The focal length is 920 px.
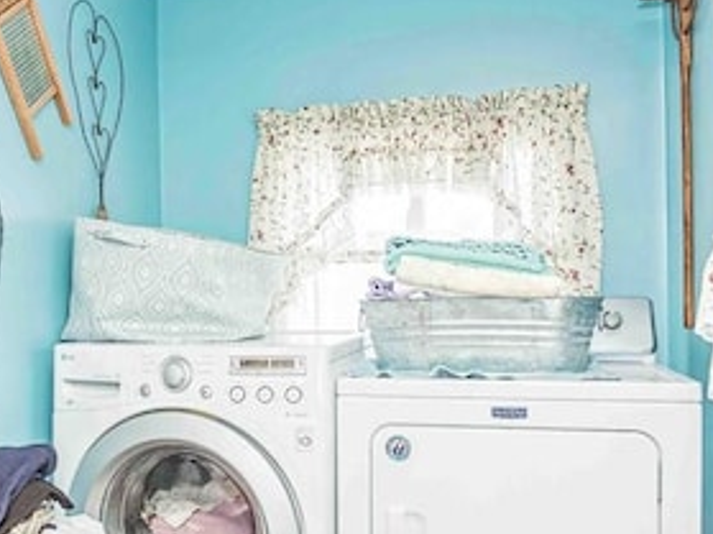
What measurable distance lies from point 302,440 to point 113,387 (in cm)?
51

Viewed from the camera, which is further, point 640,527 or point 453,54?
point 453,54

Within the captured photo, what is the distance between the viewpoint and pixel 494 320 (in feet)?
7.99

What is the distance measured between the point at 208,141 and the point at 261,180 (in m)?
0.27

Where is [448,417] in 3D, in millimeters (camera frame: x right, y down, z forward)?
(210, 357, 2203)

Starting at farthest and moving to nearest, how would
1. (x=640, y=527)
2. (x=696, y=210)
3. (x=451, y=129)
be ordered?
(x=451, y=129) → (x=696, y=210) → (x=640, y=527)

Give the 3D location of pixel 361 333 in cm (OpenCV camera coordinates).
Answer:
(1, 21, 286)

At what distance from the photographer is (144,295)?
236cm

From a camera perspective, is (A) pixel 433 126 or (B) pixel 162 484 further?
(A) pixel 433 126

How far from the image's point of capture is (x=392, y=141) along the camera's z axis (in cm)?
327

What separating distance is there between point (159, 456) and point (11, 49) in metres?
1.13

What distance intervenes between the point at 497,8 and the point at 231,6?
36.8 inches

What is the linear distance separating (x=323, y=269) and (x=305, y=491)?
4.15ft

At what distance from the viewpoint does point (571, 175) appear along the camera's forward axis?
3.19 metres

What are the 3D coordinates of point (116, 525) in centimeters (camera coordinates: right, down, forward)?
(-62, 66, 228)

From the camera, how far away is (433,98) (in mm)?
3263

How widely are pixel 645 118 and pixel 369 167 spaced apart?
0.90m

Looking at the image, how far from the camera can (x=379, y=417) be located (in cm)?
223

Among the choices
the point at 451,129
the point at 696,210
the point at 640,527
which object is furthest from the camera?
the point at 451,129

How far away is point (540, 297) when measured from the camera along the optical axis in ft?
7.91

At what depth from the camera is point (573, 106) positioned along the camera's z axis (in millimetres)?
3199

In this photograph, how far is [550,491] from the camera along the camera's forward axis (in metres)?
2.15

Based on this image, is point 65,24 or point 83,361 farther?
point 65,24
